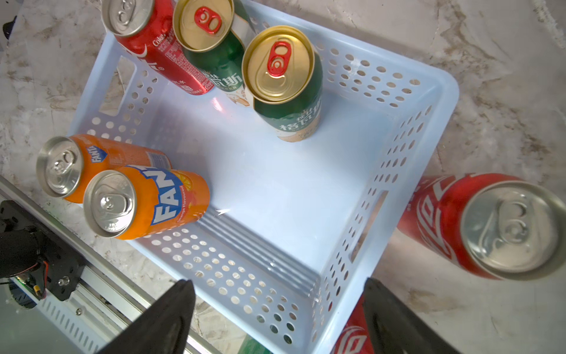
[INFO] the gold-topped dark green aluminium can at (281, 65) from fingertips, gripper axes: 0.001 meters to the right / 0.090 meters up / 0.099 meters forward
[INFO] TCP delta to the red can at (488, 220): 0.125 meters to the right / 0.012 meters up / 0.034 meters forward
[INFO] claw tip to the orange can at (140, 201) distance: 0.142 meters
